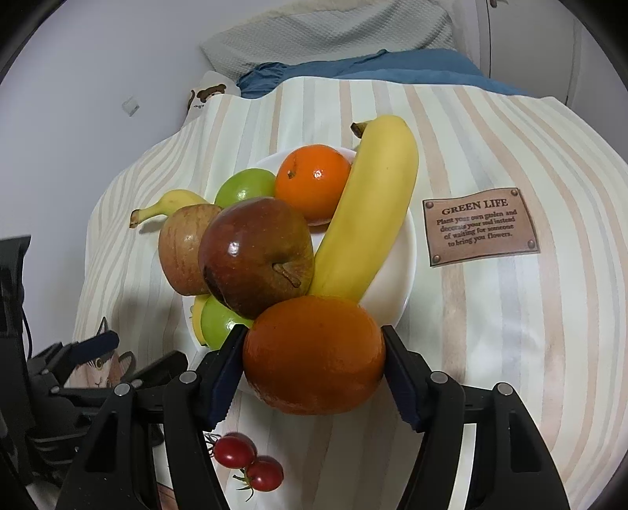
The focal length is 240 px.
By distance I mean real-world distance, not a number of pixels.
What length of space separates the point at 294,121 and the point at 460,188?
6.94 inches

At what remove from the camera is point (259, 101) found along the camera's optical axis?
247 millimetres

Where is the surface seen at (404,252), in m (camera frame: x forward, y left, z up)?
(0.132, -0.052, 0.007)

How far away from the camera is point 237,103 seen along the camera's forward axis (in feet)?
0.803

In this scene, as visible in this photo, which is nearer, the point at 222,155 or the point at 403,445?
the point at 403,445

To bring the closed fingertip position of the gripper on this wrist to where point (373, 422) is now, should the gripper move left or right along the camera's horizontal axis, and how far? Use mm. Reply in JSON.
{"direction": "right", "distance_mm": 32}

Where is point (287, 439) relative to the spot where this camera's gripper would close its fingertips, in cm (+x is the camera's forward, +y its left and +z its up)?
(0.0, 1.8, -7.8)

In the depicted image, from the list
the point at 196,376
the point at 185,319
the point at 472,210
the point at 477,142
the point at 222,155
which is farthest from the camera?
the point at 222,155

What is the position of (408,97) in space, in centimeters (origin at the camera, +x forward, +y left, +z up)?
(19.9, -10.2, 17.8)

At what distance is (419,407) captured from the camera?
6.2 centimetres

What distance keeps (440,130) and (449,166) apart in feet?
0.161

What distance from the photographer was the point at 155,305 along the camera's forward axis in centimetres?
20.0

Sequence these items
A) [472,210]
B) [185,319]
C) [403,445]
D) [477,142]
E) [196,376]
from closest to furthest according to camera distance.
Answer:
[196,376], [403,445], [472,210], [477,142], [185,319]

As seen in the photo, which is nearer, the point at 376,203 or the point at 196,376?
the point at 196,376

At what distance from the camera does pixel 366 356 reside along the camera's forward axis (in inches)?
3.30

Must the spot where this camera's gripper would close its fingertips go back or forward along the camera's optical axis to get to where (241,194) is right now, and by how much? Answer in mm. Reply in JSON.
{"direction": "forward", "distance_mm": 50}

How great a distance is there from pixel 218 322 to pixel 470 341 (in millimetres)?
145

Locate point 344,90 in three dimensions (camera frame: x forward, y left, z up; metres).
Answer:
(0.218, -0.035, 0.195)

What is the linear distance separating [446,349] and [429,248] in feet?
0.197

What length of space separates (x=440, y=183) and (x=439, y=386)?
133 mm

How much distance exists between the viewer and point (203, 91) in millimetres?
905

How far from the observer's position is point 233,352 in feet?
0.293

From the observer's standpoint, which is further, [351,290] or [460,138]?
[460,138]

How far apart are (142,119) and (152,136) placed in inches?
4.20

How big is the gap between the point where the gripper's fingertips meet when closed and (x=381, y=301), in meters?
0.041

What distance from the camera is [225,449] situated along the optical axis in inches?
4.99

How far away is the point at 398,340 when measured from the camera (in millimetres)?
94
